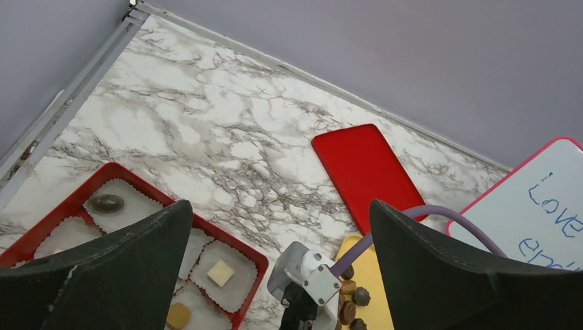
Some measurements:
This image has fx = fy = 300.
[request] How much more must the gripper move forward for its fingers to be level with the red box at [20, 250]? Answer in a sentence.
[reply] The approach-axis offset between the TCP and the red box at [20, 250] is 57 millimeters.
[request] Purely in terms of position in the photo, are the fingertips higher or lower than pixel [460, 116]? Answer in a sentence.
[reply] In the photo, the fingertips appear lower than pixel [460, 116].
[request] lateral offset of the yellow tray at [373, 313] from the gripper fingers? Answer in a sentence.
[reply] The lateral offset of the yellow tray from the gripper fingertips is 139 millimeters right.
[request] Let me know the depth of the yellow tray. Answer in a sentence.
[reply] Along the camera's viewing axis, the yellow tray is 488 millimeters out.
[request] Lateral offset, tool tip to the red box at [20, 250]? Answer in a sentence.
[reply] The left/right gap between the gripper fingers and the red box at [20, 250] measures 285 millimeters left.
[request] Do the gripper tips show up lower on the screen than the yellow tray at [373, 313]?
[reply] No.
